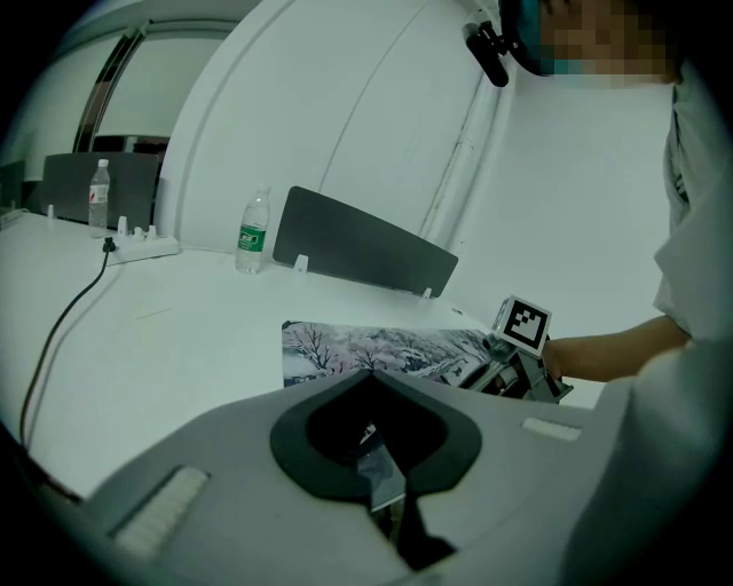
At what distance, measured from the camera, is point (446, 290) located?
1.056m

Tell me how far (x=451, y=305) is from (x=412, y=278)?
0.376 metres

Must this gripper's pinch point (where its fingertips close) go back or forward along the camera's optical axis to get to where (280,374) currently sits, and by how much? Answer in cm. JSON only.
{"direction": "forward", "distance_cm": 9.0}

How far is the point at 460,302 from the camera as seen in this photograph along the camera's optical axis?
38.11 inches

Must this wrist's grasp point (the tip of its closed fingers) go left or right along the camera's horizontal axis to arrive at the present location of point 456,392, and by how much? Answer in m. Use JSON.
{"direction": "right", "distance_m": 0.036}

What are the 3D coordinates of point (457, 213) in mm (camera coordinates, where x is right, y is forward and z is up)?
(490, 858, 416)

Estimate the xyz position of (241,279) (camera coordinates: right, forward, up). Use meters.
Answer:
(-0.311, 0.362, 0.020)

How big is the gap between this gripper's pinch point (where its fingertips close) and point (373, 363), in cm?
20.0

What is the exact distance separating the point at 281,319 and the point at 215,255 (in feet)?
1.128

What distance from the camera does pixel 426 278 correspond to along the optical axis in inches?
31.20

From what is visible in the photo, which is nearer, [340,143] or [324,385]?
[324,385]

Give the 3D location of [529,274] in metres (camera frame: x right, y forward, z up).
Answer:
(0.793, 0.673, 0.069)

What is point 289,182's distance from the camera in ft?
1.672

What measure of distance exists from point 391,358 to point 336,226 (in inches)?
16.65

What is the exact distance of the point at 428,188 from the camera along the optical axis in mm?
732

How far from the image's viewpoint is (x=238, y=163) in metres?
0.409

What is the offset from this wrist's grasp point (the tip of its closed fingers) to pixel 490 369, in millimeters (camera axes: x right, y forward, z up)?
(161, 88, -60)

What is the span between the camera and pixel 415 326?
50.1 centimetres

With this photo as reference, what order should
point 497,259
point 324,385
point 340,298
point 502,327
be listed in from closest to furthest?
point 324,385
point 502,327
point 340,298
point 497,259

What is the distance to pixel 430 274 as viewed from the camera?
78.8cm

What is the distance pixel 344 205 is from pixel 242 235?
30.5 cm

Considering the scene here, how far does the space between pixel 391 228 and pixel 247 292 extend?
49.3 cm

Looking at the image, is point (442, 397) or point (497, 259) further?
point (497, 259)

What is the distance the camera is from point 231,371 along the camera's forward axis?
170 millimetres

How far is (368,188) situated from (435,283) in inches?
21.35

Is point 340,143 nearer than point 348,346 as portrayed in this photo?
No

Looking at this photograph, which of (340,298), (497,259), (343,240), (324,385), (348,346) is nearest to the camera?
(324,385)
